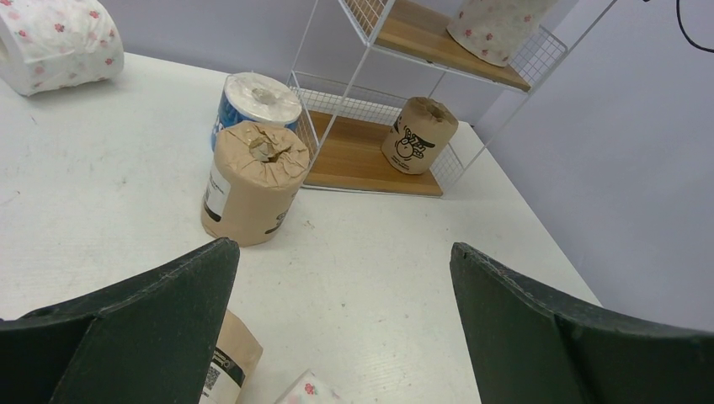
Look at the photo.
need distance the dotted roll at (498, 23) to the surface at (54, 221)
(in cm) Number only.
59.4

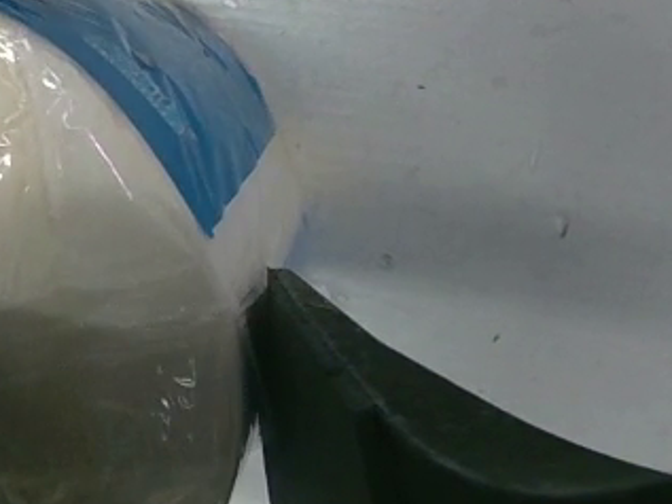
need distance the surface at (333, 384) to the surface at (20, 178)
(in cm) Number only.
4.7

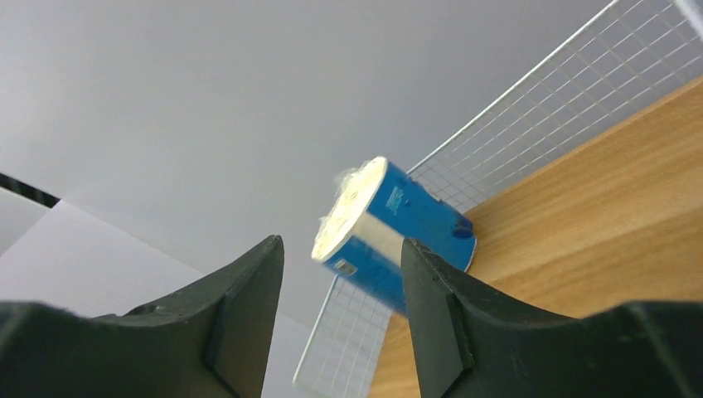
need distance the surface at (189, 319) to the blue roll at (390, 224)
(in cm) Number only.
21.9

